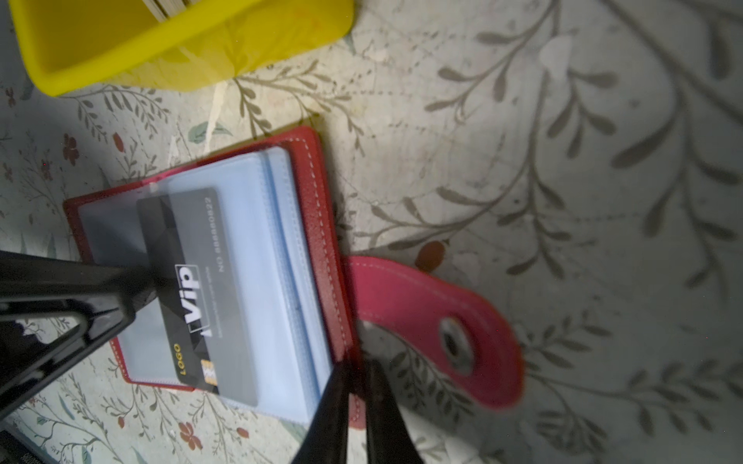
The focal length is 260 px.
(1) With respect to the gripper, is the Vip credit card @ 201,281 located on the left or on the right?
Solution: Left
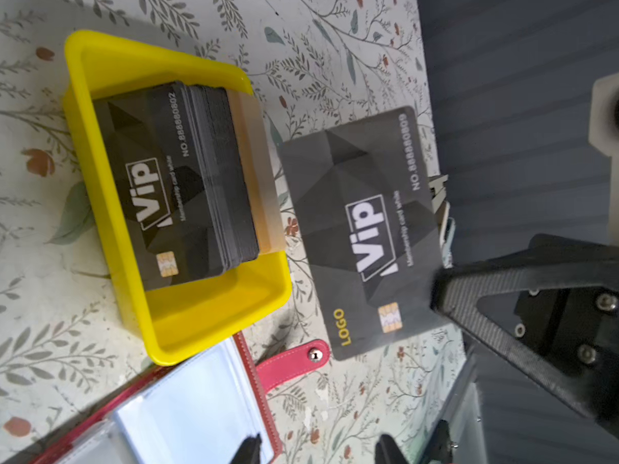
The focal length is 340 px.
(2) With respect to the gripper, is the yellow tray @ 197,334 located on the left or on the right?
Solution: Left
